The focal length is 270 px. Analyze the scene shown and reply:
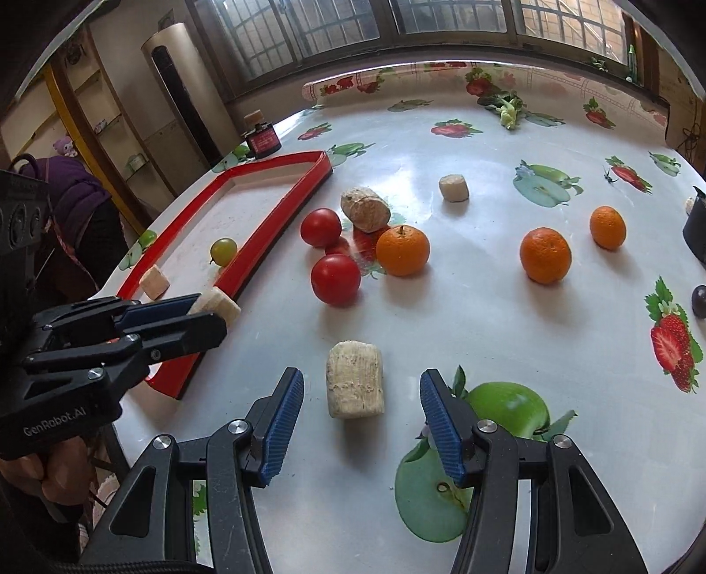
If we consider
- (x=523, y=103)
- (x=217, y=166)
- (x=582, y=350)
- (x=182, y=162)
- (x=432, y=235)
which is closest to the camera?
(x=582, y=350)

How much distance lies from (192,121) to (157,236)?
170.4 centimetres

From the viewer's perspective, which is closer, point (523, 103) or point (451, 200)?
point (451, 200)

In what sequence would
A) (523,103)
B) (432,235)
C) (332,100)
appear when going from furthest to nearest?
(332,100) > (523,103) > (432,235)

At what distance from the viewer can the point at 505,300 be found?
0.501 ft

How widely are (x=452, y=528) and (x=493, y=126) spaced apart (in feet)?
1.492

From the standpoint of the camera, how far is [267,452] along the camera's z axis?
0.070 m

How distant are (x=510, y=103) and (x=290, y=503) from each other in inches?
21.94

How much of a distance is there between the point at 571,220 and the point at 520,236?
0.207 feet

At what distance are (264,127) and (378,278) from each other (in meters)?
0.413

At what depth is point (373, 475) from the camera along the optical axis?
0.381 ft

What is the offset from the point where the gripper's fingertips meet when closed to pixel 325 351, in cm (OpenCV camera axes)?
(-2.2, -0.7, 3.6)

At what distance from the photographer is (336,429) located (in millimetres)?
135

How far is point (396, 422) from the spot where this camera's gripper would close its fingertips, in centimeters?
3.0

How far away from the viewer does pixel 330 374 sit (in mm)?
128

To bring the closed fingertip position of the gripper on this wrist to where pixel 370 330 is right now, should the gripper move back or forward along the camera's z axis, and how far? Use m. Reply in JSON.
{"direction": "forward", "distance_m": 0.036}

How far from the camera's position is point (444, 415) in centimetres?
8.5

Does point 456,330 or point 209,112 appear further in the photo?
point 209,112

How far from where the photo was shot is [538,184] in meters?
0.207

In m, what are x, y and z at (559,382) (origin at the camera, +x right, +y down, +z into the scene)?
(0.109, 0.043, 0.114)

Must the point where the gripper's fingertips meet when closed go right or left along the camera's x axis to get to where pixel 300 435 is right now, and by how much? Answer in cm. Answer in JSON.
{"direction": "left", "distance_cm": 3.4}

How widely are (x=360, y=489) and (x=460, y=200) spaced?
8.86 inches

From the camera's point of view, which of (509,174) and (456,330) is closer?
(456,330)

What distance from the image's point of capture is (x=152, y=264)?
11.29 inches

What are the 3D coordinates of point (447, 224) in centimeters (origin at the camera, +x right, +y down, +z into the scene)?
(7.0, -6.4, 20.3)

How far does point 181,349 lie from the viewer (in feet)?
0.340

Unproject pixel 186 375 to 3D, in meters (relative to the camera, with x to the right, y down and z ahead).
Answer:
(-0.131, 0.054, 0.170)
